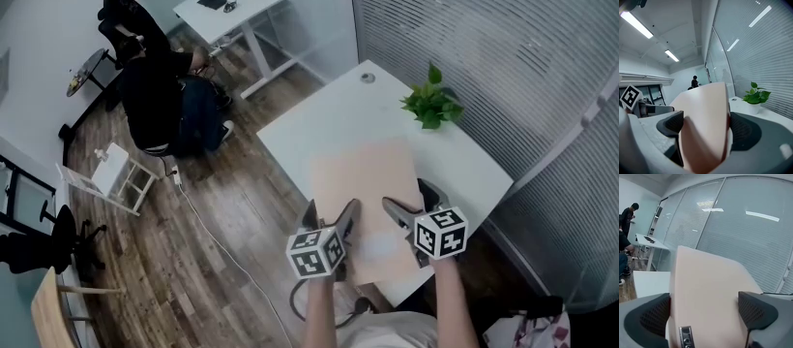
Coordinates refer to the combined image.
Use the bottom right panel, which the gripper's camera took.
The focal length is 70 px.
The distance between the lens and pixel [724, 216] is 34.0 in.
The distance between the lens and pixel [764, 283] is 23.4 in.
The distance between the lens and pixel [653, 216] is 104.9 in.
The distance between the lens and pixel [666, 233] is 64.7 in.
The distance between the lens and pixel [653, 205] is 96.1 in.
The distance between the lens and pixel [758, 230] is 25.5 in.
